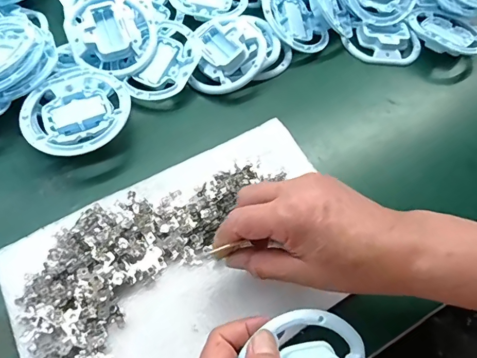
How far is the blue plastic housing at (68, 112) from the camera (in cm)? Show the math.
Edges: (19, 112), (130, 112)
Real size ≈ 11.1 cm
Size in the image = 130 − 19 = 111 px
Focal length ≈ 400 px
Depth = focal length × real size ÷ size in the image = 400 × 11.1 ÷ 111 = 40.0 cm
